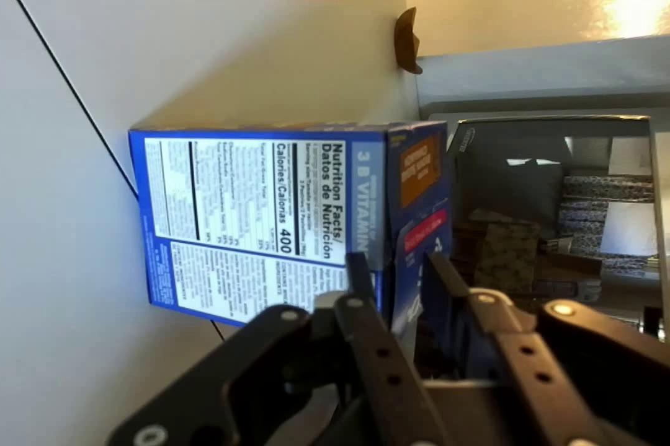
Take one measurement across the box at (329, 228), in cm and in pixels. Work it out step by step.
Physical span ~ 15.4 cm
Edges: (143, 233), (449, 225)
Span in the image = sqrt((449 - 143)**2 + (233 - 225)**2) = 306 px
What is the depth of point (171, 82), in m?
0.248
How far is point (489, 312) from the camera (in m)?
0.122
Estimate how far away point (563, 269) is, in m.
2.616
